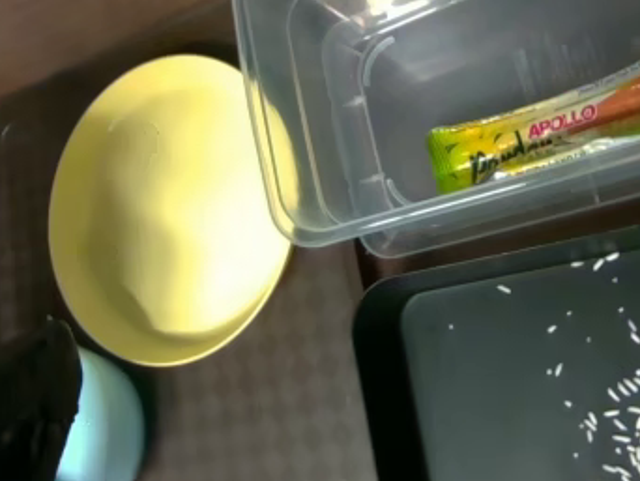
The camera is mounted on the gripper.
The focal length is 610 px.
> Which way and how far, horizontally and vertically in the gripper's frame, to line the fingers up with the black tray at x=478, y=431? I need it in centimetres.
5.1 right, then 17.2 down
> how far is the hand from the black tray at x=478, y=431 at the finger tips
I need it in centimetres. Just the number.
22.7
